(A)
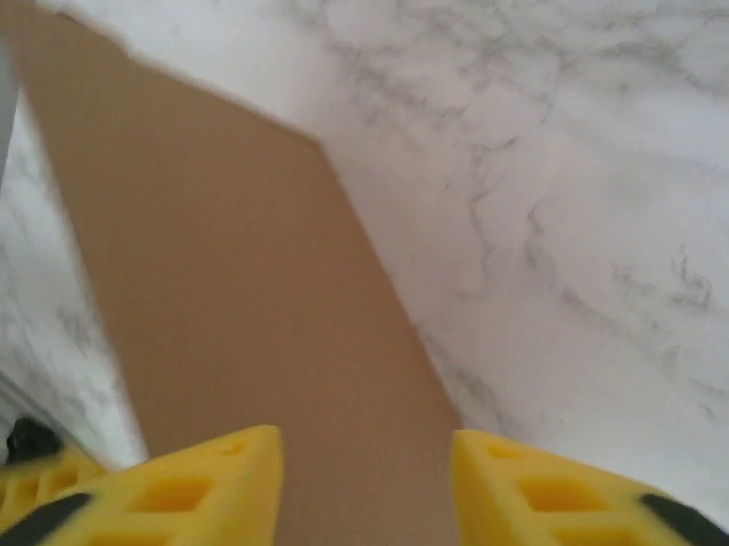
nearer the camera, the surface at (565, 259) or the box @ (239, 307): The box @ (239, 307)
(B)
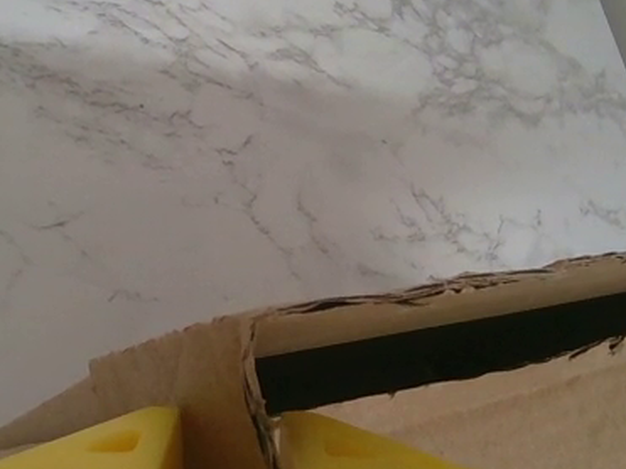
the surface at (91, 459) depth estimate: 72 millimeters
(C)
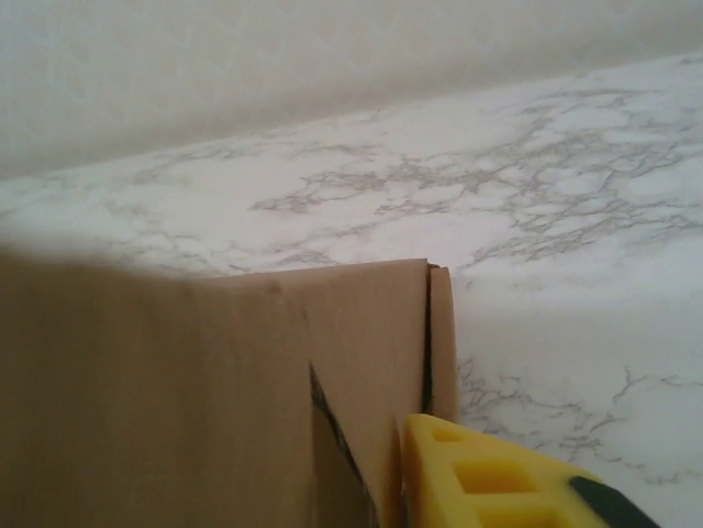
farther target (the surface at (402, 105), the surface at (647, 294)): The surface at (402, 105)
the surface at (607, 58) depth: 441 millimeters
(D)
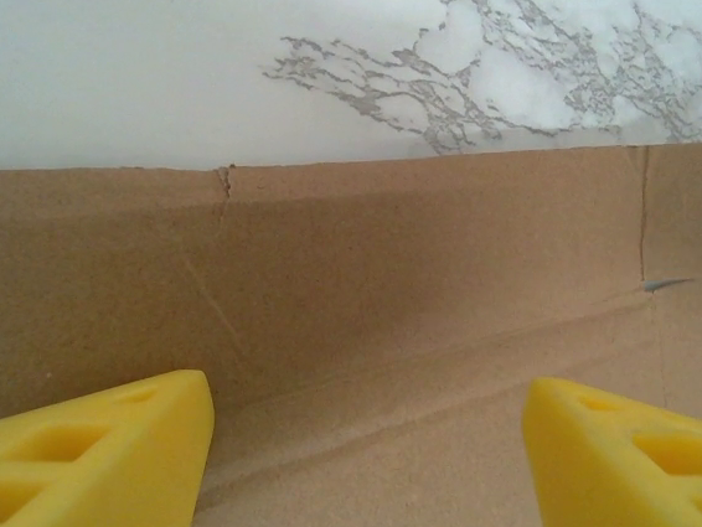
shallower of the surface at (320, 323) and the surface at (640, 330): The surface at (320, 323)
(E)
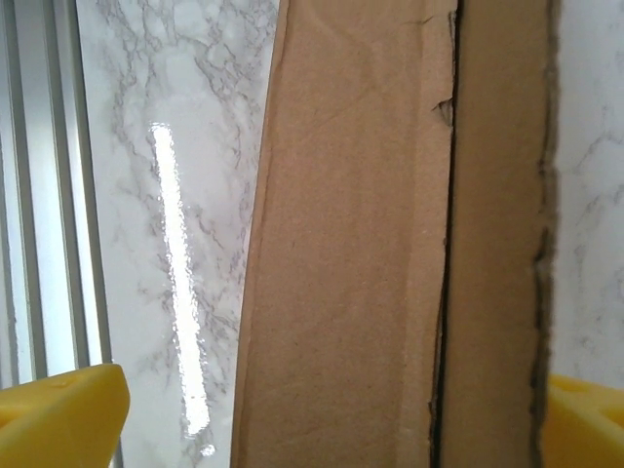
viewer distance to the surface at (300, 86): 103 millimeters
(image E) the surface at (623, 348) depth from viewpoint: 241 millimeters
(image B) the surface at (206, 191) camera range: 333 millimeters
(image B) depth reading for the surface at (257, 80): 384 millimeters
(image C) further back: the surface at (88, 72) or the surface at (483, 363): The surface at (88, 72)
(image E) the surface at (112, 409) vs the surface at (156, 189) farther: The surface at (156, 189)
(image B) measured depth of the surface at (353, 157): 416 millimeters
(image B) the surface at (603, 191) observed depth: 622 millimeters
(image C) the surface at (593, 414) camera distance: 173 millimeters
